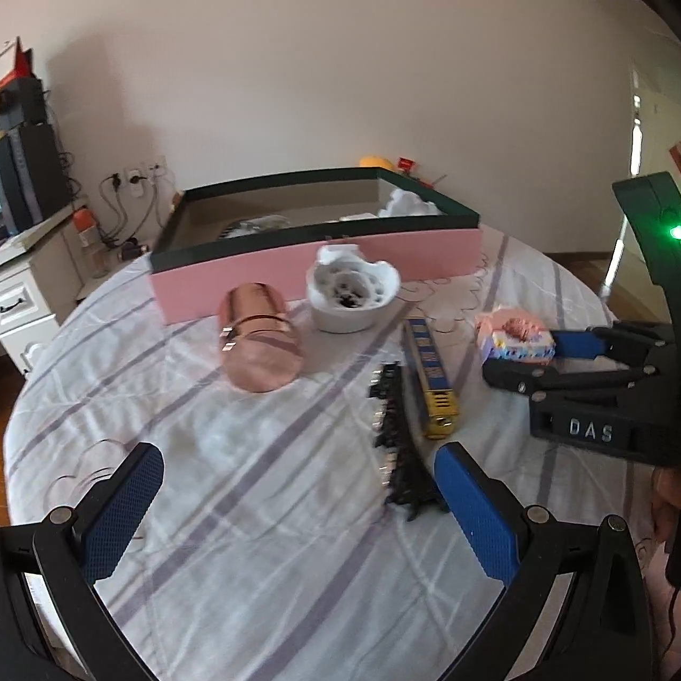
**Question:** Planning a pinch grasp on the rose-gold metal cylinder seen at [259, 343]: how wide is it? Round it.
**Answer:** Roughly 4 cm.

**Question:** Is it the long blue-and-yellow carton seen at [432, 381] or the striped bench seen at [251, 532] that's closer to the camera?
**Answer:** The striped bench.

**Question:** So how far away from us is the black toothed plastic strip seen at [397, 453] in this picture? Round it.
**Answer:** Roughly 14 cm.

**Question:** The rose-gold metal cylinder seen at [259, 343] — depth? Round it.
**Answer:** Roughly 17 cm.

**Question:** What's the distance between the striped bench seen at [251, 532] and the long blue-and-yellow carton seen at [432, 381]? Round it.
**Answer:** Roughly 11 cm.

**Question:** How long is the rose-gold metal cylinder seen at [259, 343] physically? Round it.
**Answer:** Roughly 7 cm.

